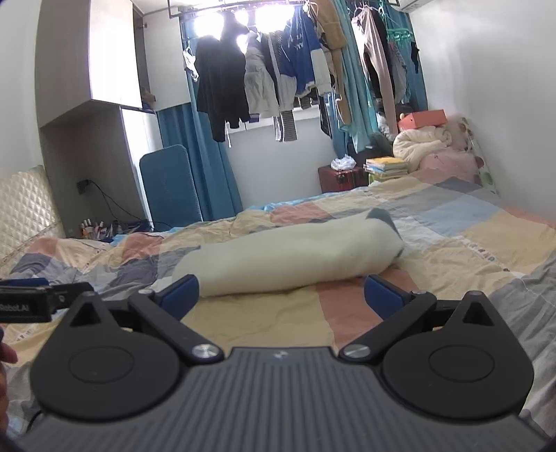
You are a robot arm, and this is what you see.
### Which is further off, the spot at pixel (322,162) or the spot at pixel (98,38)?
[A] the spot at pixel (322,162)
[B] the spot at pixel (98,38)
[A]

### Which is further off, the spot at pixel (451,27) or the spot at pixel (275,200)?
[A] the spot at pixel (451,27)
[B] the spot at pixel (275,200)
[B]

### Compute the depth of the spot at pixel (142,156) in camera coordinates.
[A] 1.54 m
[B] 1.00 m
[A]

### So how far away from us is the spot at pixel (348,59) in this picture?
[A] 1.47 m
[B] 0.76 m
[A]

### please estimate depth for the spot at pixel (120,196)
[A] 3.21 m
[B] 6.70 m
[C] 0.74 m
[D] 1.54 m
[D]

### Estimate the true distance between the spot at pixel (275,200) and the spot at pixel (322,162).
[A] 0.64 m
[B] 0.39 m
[A]

